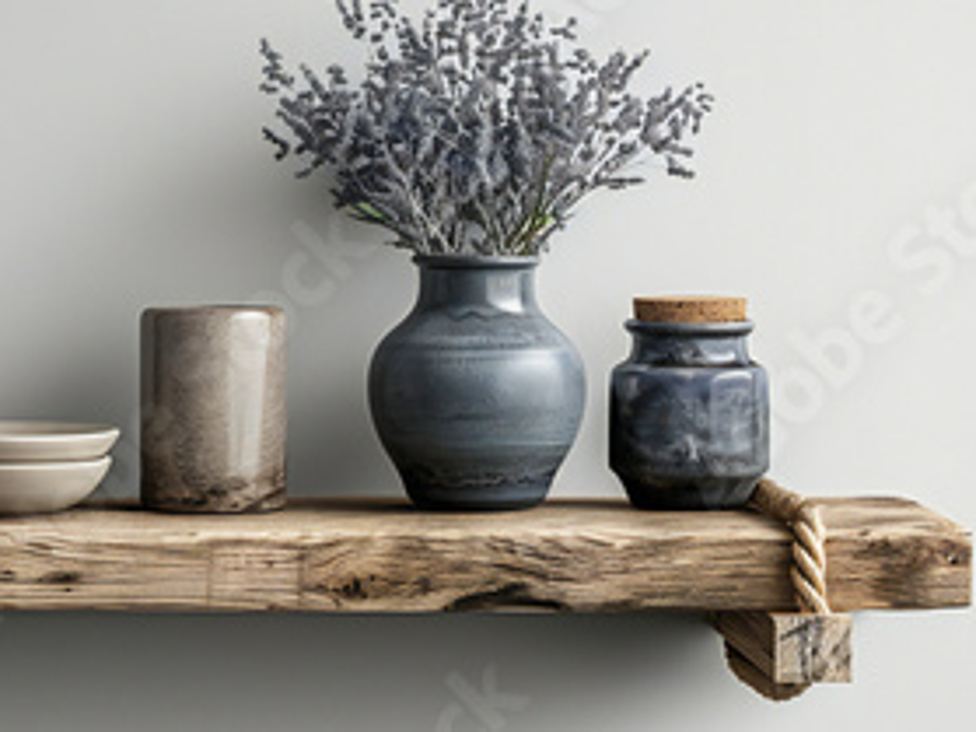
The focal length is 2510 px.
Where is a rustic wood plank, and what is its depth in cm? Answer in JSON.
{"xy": [222, 562], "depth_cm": 146.3}
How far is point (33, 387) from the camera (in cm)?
164.8
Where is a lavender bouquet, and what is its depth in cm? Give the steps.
Pixel: (474, 124)
Endpoints: (278, 113), (697, 131)
Size in pixels = sqrt((697 - 278)^2 + (131 - 113)^2) = 419 px
Physical size: about 25.9 cm
Depth = focal length * physical size / size in pixels = 2510 * 25.9 / 419 = 155.2 cm
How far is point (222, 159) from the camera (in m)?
1.65
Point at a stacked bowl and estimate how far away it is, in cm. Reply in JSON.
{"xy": [5, 464], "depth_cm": 149.8}
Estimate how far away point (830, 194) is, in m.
1.64
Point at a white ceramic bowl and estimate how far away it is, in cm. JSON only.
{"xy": [5, 443], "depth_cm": 149.1}
